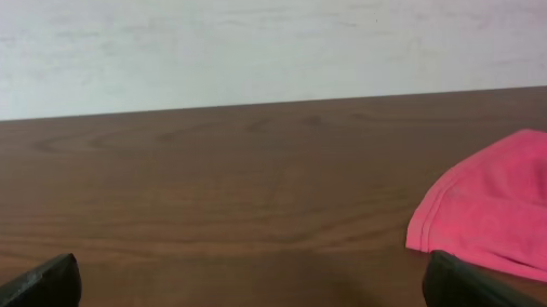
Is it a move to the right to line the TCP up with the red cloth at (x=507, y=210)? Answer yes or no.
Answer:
yes
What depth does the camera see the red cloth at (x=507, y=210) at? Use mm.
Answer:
339 mm
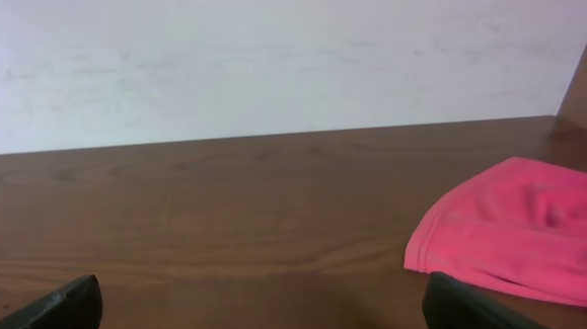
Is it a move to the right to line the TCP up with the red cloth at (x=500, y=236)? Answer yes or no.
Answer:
yes
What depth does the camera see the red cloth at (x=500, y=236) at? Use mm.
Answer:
335 mm
